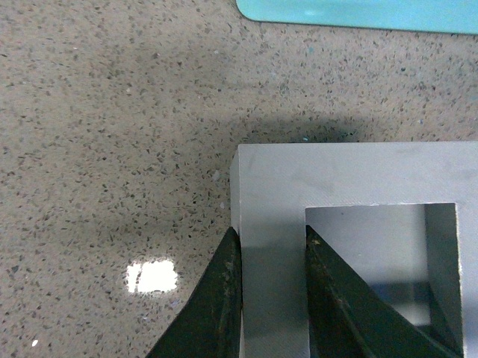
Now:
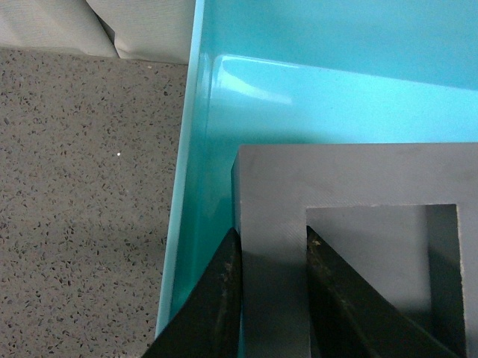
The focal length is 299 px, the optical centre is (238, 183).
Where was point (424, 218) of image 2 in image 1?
moved
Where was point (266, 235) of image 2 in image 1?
moved
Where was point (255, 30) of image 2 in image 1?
out of view
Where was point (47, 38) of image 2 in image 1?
out of view
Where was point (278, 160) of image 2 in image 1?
moved
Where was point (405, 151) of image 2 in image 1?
moved
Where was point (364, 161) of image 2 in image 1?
moved
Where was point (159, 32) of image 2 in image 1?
out of view
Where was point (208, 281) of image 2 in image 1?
on the gripper
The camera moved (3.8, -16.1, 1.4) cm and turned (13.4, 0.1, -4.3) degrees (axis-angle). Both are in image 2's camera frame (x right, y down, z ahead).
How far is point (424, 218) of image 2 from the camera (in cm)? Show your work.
In image 1: it moved, so can't triangulate
Depth ≈ 10.5 cm
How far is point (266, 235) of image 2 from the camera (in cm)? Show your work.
In image 1: it moved, so can't triangulate
Depth ≈ 8.8 cm
